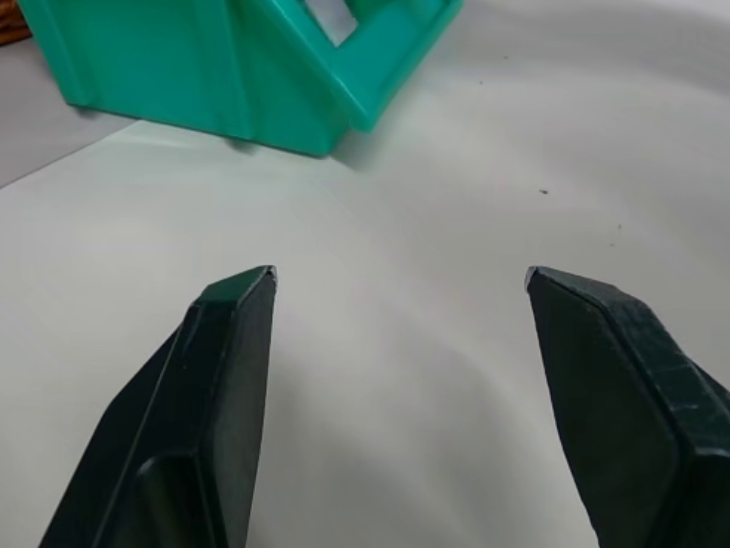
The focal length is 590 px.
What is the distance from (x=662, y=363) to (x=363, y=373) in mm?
99

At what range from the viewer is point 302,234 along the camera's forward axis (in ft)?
0.662

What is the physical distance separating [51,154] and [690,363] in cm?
24.5

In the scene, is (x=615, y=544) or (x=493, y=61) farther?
(x=493, y=61)

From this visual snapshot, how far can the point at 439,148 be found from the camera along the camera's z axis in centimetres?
23.7

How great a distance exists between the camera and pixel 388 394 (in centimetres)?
15.5

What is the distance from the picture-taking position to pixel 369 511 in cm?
13.3

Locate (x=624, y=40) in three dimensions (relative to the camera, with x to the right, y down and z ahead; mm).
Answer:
(132, -119, 295)

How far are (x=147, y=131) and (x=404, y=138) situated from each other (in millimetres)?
111

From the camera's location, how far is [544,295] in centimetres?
9.8

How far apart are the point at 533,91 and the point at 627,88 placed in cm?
4.2

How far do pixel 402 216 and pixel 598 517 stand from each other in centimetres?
14.1

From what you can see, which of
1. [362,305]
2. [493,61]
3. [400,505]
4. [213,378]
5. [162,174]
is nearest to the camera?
[213,378]

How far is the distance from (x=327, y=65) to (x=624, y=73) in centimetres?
16.1

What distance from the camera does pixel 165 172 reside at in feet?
0.750

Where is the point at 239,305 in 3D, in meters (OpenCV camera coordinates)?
(-0.017, 0.004, 0.078)

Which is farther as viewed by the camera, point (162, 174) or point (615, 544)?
point (162, 174)

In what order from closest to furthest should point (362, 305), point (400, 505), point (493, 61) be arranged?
point (400, 505) < point (362, 305) < point (493, 61)

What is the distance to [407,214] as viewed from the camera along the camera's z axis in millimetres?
208

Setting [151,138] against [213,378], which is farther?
[151,138]

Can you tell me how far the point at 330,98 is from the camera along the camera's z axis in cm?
20.2

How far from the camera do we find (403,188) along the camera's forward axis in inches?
8.61

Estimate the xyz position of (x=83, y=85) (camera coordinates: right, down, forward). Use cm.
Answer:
(-11.8, -7.9, 24.1)
